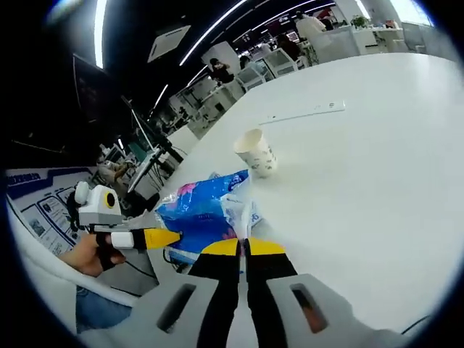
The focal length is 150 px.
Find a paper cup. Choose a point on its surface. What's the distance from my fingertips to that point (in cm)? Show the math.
Where the fingertips would meet: pixel (251, 231), depth ≈ 12.8 cm
Paper cup: pixel (251, 146), depth ≈ 28.1 cm
Ahead = object depth - fingertip depth = 28.1 - 12.8 = 15.3 cm
Right of the fingertips ≈ 1.3 cm
Down from the fingertips ≈ -9.7 cm
Total distance = √(ahead² + right² + down²) = √(15.3² + 1.3² + (-9.7)²) = 18.2 cm
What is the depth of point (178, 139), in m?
2.140
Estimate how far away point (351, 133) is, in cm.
23.4
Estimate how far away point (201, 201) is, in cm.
17.0
